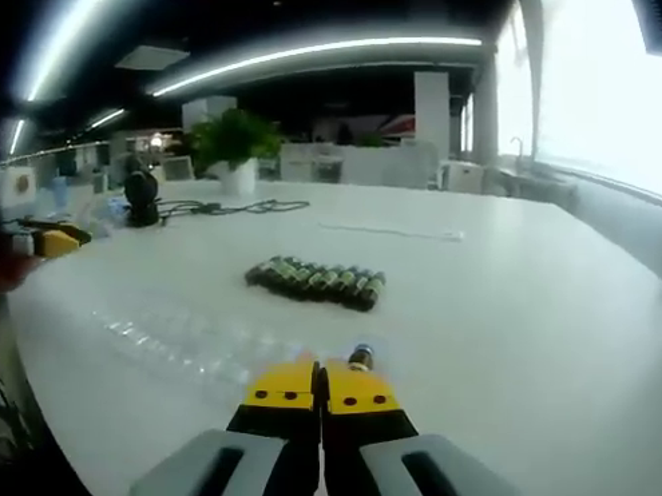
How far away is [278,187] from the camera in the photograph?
112.2cm

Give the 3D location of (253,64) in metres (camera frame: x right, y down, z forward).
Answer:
(-1.403, -3.274, 4.156)

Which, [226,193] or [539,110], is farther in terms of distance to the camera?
[539,110]

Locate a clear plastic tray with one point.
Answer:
(173, 348)

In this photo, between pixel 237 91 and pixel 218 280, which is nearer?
pixel 218 280

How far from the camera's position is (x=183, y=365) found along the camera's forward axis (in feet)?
0.654

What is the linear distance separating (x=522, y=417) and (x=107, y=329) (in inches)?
15.05

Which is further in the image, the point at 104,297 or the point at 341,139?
the point at 341,139

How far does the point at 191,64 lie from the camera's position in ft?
12.193

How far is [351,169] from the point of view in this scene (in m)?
1.397

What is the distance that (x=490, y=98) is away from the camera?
337.6 cm

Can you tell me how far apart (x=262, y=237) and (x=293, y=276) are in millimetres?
220

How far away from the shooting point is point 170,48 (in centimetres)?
278.7

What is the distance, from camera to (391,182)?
1.387m

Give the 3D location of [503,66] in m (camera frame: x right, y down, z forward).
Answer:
(2.280, -2.311, 2.591)

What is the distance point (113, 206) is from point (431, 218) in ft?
2.876

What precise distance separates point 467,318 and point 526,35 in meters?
3.090

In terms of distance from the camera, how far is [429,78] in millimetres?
4317
